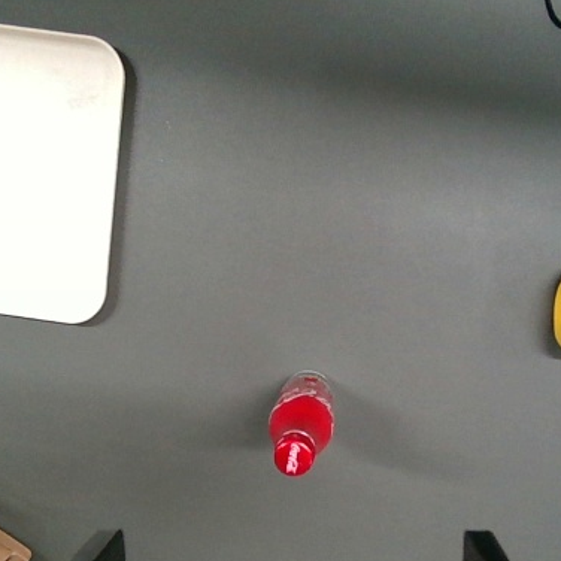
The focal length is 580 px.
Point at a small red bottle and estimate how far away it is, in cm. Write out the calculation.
Position in the image: (302, 418)
Edges: (269, 423), (333, 423)
Size in the image = 333 - 269 = 64 px
Real size ≈ 5.2 cm
Depth = focal length * real size / size in the image = 580 * 5.2 / 64 = 47.1 cm
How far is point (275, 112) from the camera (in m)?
0.541
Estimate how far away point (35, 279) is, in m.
0.564
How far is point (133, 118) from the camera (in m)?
0.544
